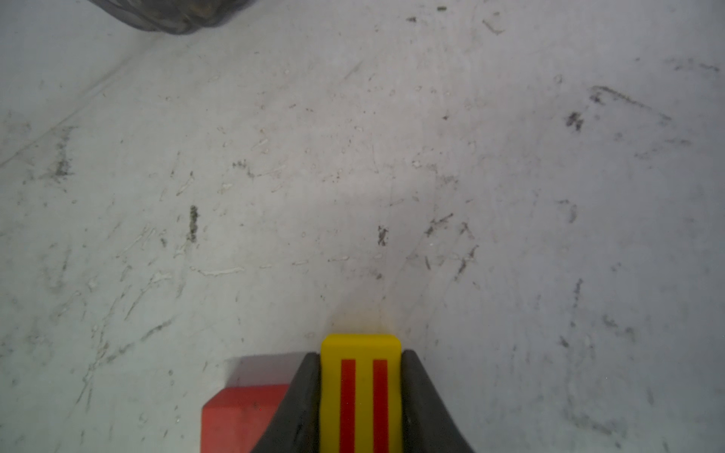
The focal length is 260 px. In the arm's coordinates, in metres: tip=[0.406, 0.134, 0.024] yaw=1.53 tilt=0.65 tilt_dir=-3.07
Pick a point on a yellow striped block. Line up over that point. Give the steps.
Yellow striped block: at (361, 395)
Spot straight below the gripper: (355, 364)
Offset right in the picture ~ 0.002 m
Offset up in the picture ~ -0.006 m
Picture right, in the arm's axes = (cos(yaw), sin(yaw)) = (cos(1.53), sin(1.53)) = (0.041, 0.999)
Picture up, in the arm's axes = (-sin(yaw), cos(yaw)) = (-0.999, 0.041)
Move = offset right * picture right + offset up * picture up = 0.002 * (0.041, 0.999) + (-0.006) * (-0.999, 0.041) = (0.006, 0.002) m
Target = tip + move = (0.406, 0.134) + (0.006, 0.002) = (0.412, 0.136) m
Length of the move = sqrt(0.006**2 + 0.002**2) = 0.006 m
Lined up to begin with (within 0.02 m)? 0.006 < 0.02, so yes
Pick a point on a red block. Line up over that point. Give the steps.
Red block: at (242, 415)
Spot straight below the gripper: (355, 364)
Offset right in the picture ~ -0.039 m
Offset up in the picture ~ -0.015 m
Picture right, in the arm's axes = (cos(yaw), sin(yaw)) = (cos(1.53), sin(1.53)) = (0.041, 0.999)
Picture up, in the arm's axes = (-sin(yaw), cos(yaw)) = (-0.999, 0.041)
Move = offset right * picture right + offset up * picture up = -0.039 * (0.041, 0.999) + (-0.015) * (-0.999, 0.041) = (0.013, -0.040) m
Target = tip + move = (0.406, 0.134) + (0.013, -0.040) = (0.419, 0.094) m
Length of the move = sqrt(0.013**2 + (-0.040)**2) = 0.042 m
Lined up to begin with (within 0.02 m)? 0.042 >= 0.02, so no
